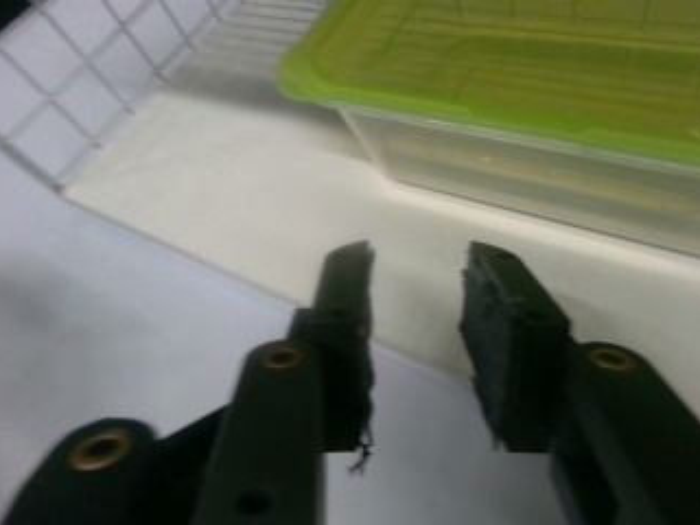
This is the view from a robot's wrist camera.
1. Looking at this photo, is the surface at (576,467) farther from the camera than the surface at (33,436)?
[a] Yes
[b] No
[b]
2. Does the surface at (119,106) appear deeper in the image than the surface at (488,180)?
[a] No
[b] Yes
[b]
3. How far apart, point to point, are the surface at (71,267) and the surface at (57,296)?
1.4 centimetres
4. Measure how far the surface at (488,180) and the surface at (33,436) are from each other.
[a] 33.8 centimetres
[b] 18.3 centimetres
[c] 62.3 centimetres
[b]
5. How far away from the viewer does the surface at (57,296) sit?
[a] 13.2 centimetres
[b] 33.9 centimetres
[c] 54.3 centimetres
[d] 21.2 centimetres
[d]
6. What's the camera's distance to the surface at (154,95)?
[a] 25.0 centimetres
[b] 14.9 centimetres
[a]
